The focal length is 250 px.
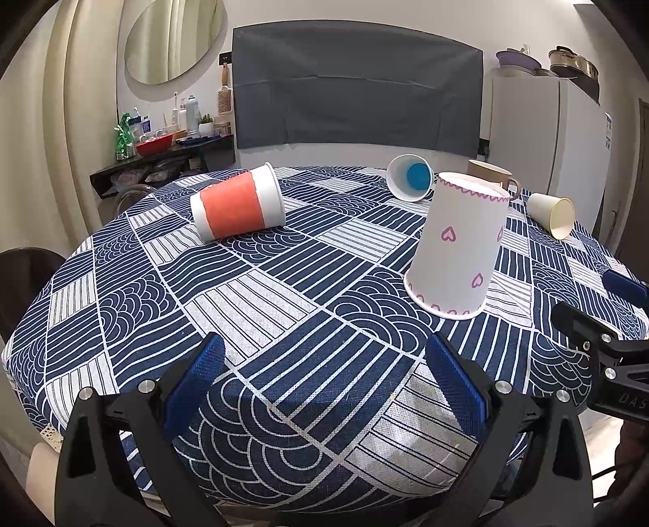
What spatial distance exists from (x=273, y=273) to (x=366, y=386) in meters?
0.122

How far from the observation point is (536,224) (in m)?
0.331

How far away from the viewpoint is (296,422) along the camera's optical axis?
10.3cm

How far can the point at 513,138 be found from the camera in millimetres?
780

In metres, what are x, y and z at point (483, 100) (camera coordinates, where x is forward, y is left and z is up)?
(0.846, -0.791, 0.812)

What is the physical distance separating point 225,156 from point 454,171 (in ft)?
3.498

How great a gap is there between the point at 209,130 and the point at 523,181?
1383mm

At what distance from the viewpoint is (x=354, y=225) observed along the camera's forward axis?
0.288 meters

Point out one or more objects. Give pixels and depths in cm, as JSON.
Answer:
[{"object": "blue patterned tablecloth", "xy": [251, 291], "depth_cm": 18.6}]

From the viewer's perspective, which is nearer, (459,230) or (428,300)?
(459,230)

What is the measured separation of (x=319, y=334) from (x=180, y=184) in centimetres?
52.0

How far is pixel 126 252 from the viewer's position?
0.768ft

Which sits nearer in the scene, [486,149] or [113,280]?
[113,280]

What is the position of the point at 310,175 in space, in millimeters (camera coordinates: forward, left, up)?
(493, 26, 183)

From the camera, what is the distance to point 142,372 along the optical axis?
114mm

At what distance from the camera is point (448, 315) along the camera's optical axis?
16.1 centimetres

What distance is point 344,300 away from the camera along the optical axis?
0.589ft

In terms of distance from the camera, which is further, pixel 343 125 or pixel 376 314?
pixel 343 125
